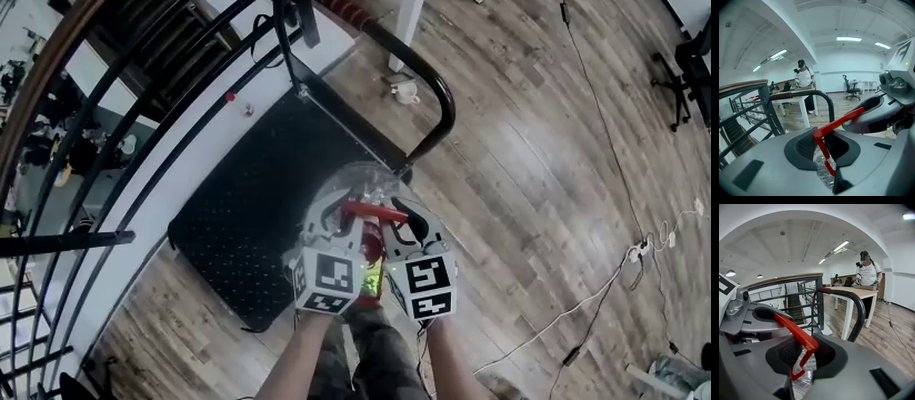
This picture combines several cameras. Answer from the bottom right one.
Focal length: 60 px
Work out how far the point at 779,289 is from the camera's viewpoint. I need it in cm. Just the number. 579
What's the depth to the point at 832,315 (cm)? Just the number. 171
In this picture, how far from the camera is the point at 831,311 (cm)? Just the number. 194
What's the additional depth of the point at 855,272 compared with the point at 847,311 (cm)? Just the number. 296
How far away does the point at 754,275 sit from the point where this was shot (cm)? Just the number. 382
